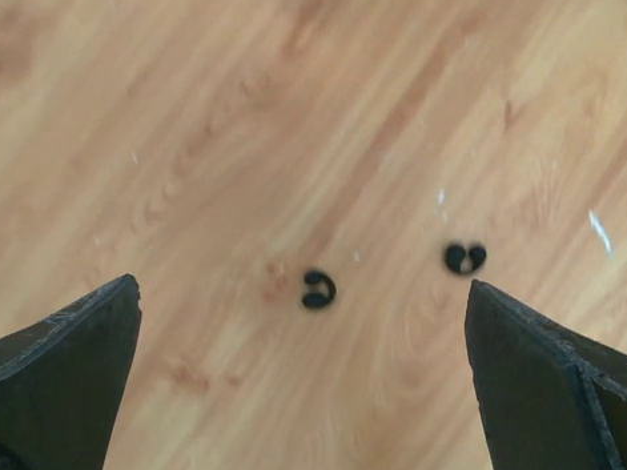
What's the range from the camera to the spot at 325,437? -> 37.5 cm.
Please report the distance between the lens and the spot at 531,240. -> 38.4 cm.
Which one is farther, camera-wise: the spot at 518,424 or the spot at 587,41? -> The spot at 587,41.
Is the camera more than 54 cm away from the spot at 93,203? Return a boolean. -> False
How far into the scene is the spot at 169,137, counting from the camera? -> 41.6 cm.
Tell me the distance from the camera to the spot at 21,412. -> 8.7 cm.
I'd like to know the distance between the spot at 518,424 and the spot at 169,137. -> 35.3 cm.
